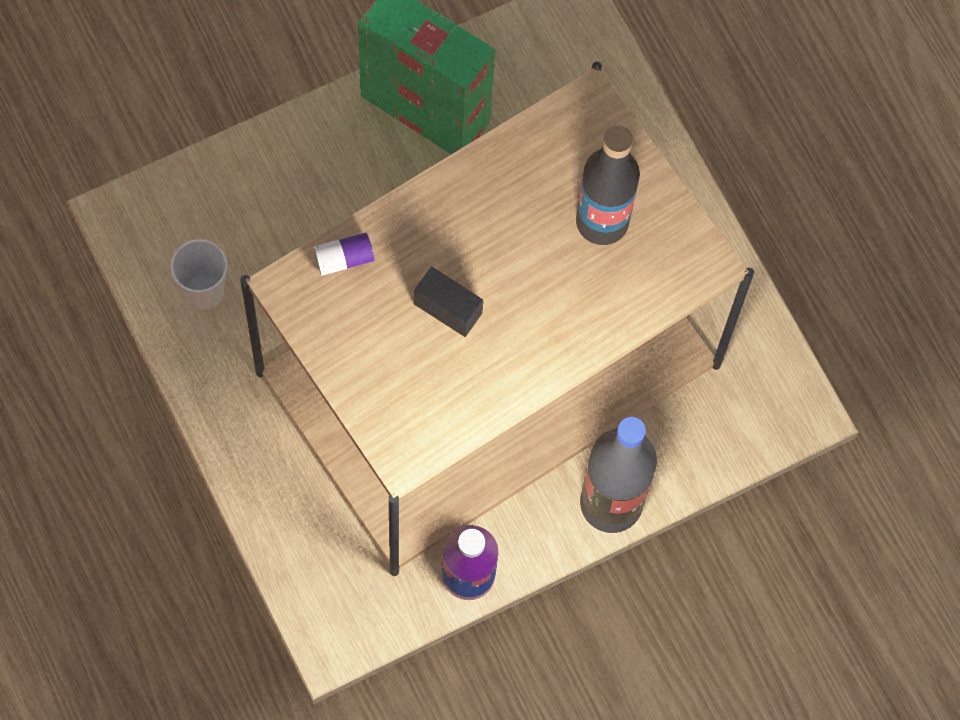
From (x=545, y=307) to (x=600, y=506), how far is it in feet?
0.963

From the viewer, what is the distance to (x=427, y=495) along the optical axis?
3214 mm

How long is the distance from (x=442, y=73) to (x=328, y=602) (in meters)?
0.639

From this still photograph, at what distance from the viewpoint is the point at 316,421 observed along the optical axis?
3239 mm

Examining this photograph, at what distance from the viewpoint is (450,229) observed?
2.985 m

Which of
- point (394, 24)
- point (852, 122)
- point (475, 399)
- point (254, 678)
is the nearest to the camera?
point (475, 399)

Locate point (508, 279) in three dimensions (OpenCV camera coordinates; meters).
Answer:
(0.031, -0.089, 2.969)

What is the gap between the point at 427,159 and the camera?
3.369 metres

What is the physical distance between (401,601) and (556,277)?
0.471 meters

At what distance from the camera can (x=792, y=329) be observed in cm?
331.1

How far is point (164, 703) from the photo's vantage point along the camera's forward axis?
3.779 metres

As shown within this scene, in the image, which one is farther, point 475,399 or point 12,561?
point 12,561

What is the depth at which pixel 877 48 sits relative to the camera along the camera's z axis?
4.127 metres

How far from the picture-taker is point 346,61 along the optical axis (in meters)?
4.096

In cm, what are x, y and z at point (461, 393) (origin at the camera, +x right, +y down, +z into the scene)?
(-2.0, 3.6, 292.6)

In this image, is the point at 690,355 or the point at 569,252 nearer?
the point at 569,252

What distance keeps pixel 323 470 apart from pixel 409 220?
15.65 inches
